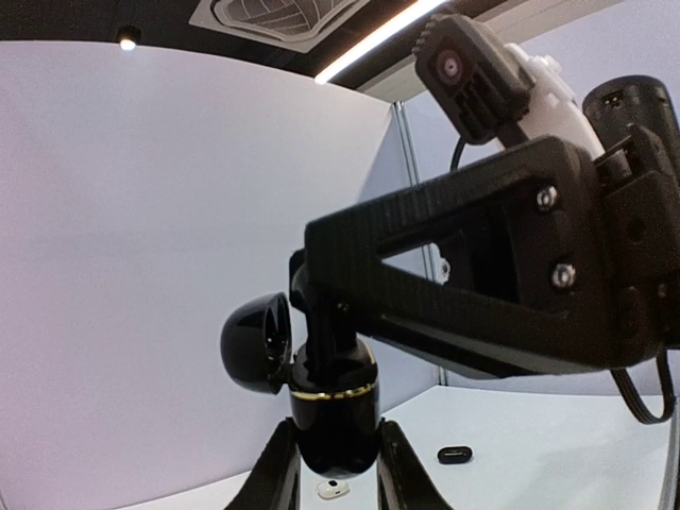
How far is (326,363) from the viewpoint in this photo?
0.076 m

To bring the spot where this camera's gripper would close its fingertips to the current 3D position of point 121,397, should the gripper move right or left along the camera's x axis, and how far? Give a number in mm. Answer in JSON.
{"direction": "left", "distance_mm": 386}

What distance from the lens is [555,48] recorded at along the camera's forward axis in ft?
2.399

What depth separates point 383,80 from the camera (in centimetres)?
317.3

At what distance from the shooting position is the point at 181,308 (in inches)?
25.13

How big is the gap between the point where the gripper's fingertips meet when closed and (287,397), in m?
0.720

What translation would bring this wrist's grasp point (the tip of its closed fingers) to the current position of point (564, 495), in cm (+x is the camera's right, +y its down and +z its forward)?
(34.1, 31.4, 29.0)

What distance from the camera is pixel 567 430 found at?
567 millimetres

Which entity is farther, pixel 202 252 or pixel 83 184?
pixel 202 252

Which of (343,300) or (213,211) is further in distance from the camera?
(213,211)

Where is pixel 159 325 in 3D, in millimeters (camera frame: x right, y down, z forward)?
(-327, 138, 607)

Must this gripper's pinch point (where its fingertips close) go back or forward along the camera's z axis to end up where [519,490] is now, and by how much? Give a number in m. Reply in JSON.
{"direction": "forward", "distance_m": 0.345}

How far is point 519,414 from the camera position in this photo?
712 millimetres

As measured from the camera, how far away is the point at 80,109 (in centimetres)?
54.0

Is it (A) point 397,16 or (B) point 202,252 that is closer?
(B) point 202,252

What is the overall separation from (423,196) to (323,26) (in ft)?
8.889

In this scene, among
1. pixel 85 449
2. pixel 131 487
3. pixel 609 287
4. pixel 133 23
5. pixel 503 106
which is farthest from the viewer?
pixel 133 23

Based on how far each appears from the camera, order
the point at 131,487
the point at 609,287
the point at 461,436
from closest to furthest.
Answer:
1. the point at 609,287
2. the point at 131,487
3. the point at 461,436

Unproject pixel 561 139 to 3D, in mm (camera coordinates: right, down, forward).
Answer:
(60, -30, 81)

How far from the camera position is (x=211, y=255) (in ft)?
2.276

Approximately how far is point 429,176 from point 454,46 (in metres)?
1.019

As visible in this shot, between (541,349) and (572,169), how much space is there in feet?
0.152

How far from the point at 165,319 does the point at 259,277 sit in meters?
0.222

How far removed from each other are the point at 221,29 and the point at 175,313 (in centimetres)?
226.5

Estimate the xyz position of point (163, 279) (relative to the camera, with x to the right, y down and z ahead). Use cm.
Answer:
(-32.5, 5.5, 62.4)

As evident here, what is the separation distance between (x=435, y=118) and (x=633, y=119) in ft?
3.325

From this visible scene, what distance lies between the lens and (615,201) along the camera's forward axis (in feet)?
0.255
